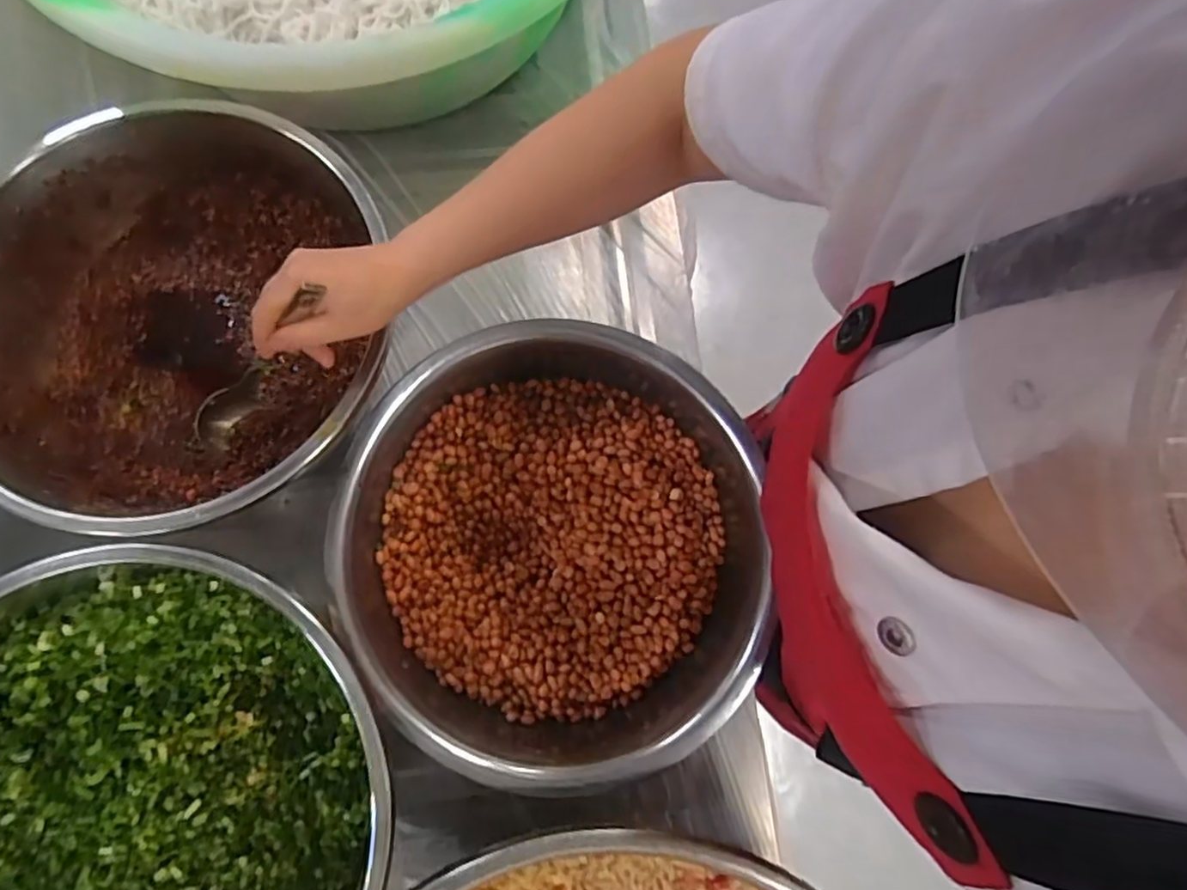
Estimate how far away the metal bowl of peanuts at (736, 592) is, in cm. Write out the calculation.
Edge pixels: (548, 319), (548, 796)
Physical size ≈ 39.7 cm
Size in pixels = 796 - 319 = 477 px
Focal length ≈ 650 px
Depth = focal length × physical size / size in pixels = 650 × 39.7 / 477 = 54.1 cm
